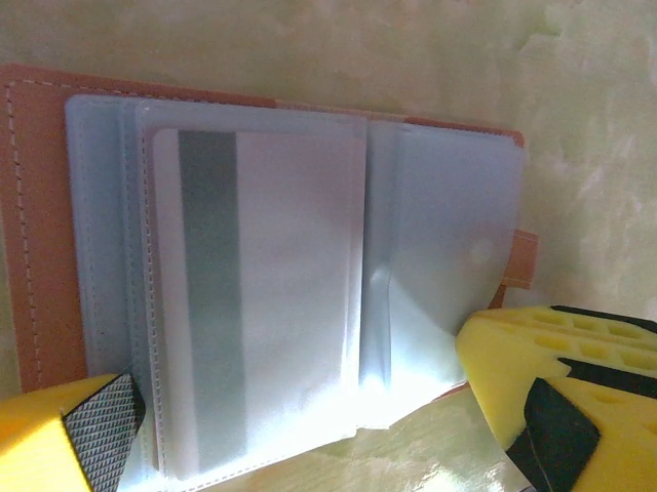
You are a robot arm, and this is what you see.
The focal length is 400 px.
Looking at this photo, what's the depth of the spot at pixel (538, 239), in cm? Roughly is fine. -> 18 cm
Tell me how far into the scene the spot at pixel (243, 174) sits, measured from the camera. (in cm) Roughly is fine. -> 9 cm
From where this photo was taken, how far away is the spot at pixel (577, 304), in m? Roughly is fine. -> 0.20 m
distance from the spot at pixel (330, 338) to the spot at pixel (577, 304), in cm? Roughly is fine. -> 16 cm
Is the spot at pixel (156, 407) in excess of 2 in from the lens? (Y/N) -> Y
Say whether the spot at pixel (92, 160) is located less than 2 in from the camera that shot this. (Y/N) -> N
